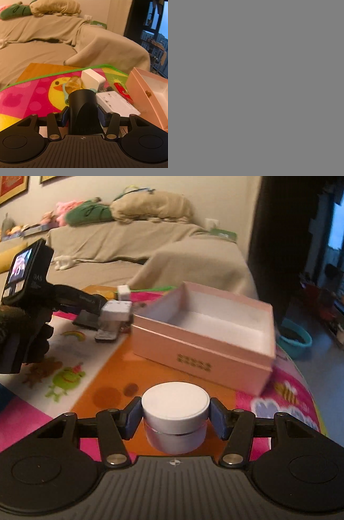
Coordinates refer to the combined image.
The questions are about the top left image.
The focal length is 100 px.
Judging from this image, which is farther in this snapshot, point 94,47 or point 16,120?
point 94,47

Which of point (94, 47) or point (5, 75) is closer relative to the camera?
point (94, 47)

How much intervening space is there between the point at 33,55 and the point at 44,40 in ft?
1.13

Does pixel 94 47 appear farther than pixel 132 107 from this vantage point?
Yes

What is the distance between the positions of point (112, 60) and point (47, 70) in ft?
0.75

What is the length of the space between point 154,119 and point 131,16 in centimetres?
69.2

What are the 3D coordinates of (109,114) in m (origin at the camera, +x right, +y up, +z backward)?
(0.027, -0.032, -0.095)

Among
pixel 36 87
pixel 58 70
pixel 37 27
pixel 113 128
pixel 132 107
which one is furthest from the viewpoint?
pixel 37 27

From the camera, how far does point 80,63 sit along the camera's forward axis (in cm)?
32.3

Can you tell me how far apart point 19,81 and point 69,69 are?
0.16 meters

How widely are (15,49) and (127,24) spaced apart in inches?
32.20

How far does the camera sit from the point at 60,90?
0.21m

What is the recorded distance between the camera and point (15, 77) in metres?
0.34

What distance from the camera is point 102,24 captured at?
78.7cm

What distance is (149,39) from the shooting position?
1.67 metres

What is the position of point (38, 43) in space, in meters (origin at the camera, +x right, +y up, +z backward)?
(-0.374, 0.332, -0.683)

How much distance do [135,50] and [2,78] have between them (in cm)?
57.5

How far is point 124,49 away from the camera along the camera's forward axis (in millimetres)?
314

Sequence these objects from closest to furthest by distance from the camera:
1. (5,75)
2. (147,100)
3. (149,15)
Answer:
1. (147,100)
2. (5,75)
3. (149,15)

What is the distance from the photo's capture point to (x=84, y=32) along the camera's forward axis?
526mm

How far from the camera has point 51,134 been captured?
0.06m

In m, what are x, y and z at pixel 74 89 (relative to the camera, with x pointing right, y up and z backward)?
(-0.017, -0.009, -0.173)

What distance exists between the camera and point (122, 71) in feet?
1.19
